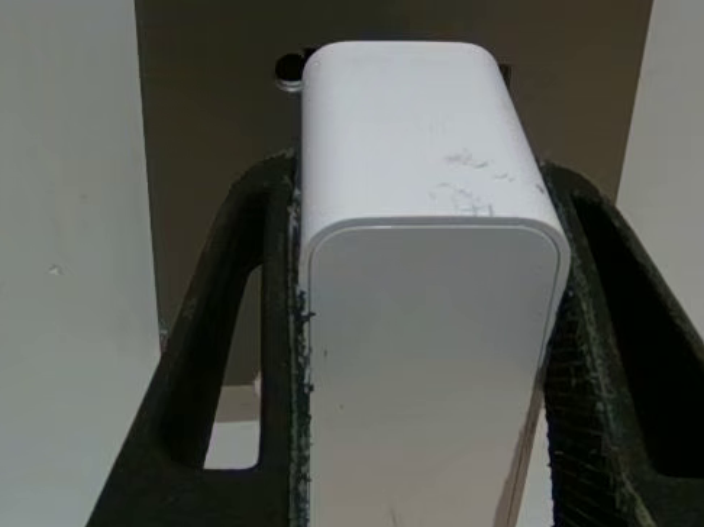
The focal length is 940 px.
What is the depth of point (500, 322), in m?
0.116
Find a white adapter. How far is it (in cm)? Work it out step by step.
Location: (432, 236)
Edges: (306, 299), (559, 299)
Apparent span = 559 - 306 = 253 px
Physical span ≈ 3.1 cm
Distance from the camera = focal length · physical span / apparent span = 940 · 3.1 / 253 = 11.5 cm
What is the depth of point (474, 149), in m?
0.122
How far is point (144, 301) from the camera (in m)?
0.194
